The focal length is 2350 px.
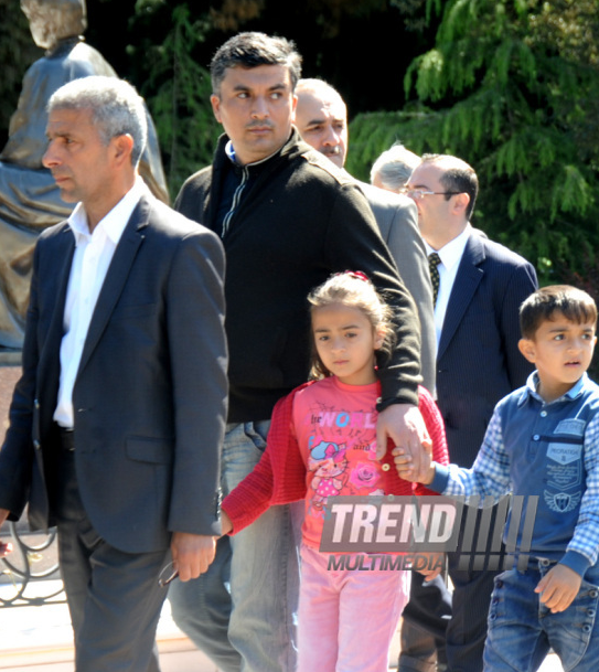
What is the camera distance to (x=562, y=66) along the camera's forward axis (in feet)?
83.0

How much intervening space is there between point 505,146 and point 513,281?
16.0 meters

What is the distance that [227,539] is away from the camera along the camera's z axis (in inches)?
305

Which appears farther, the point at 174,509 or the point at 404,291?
the point at 404,291

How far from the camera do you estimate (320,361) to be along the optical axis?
700 centimetres

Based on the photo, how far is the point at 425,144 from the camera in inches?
1052

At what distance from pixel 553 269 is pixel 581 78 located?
7.07 feet

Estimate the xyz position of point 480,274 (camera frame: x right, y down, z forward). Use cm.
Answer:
(71, -24, 924)

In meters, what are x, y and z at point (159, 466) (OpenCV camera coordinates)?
(-0.34, 0.32, 5.76)

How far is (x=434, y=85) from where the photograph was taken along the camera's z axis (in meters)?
25.7

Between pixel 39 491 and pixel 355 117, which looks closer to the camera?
pixel 39 491

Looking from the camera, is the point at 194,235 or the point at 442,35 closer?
the point at 194,235

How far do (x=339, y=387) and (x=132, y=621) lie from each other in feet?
4.49

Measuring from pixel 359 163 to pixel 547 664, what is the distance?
16.5 meters

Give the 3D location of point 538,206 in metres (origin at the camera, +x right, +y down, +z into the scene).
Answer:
(2.60, -1.40, 25.55)

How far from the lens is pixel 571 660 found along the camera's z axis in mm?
6546

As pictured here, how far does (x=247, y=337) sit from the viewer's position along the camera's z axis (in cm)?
682

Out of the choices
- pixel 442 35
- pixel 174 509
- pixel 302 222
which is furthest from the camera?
pixel 442 35

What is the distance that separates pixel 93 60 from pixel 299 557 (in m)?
7.67

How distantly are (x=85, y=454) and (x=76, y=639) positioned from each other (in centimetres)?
46

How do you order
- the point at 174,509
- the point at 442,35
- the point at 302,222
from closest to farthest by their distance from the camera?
the point at 174,509, the point at 302,222, the point at 442,35

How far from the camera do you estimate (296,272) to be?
6857 mm

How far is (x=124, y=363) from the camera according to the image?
5715 mm
